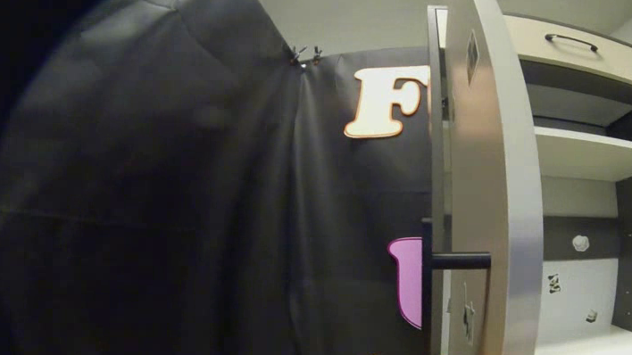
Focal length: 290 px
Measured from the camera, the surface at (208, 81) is 547 millimeters away.
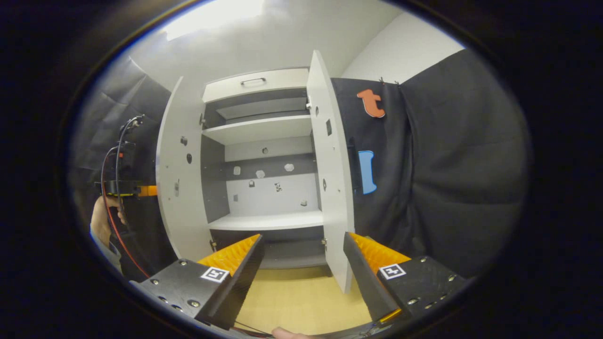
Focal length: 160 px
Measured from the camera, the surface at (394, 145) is 897 millimeters away.
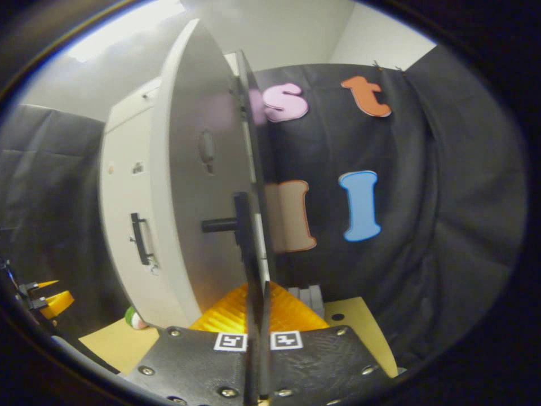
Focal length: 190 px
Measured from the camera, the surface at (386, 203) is 636 millimeters away.
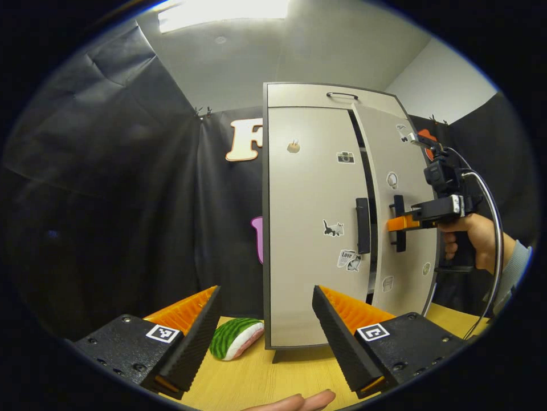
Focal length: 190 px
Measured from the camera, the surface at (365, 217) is 372 millimeters away.
